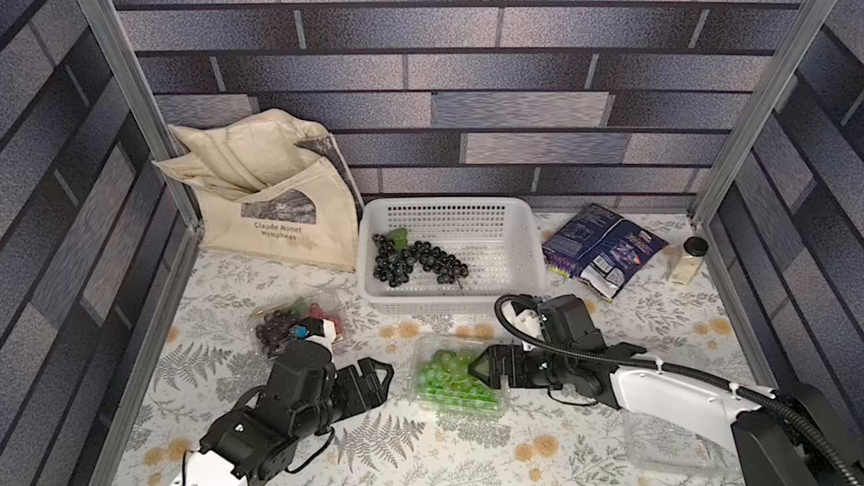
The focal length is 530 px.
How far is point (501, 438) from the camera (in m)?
0.902
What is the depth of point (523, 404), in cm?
94.1
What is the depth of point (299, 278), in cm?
112.1
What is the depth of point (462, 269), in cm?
109.1
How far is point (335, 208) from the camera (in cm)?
107.2
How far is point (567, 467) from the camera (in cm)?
87.1
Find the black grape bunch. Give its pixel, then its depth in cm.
(395, 255), 104.7 cm
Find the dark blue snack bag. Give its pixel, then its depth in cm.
(610, 252), 110.6 cm
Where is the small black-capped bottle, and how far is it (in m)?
(693, 249), 1.043 m
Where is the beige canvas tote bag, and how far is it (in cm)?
(295, 202), 108.3 cm
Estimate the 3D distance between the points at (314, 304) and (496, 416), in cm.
39.2
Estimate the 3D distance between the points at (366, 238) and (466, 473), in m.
0.475
